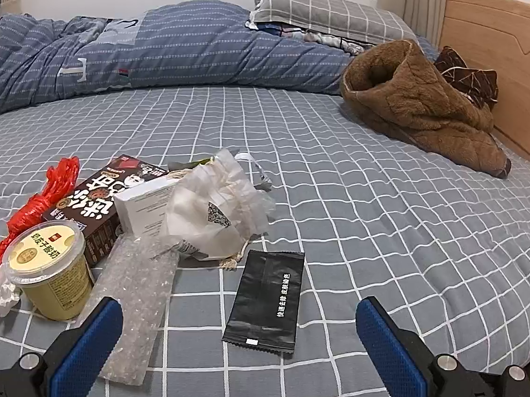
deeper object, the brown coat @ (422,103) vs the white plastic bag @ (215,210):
brown coat
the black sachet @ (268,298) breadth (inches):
2
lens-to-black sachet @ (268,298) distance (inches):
10
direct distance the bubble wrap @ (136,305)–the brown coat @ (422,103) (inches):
27
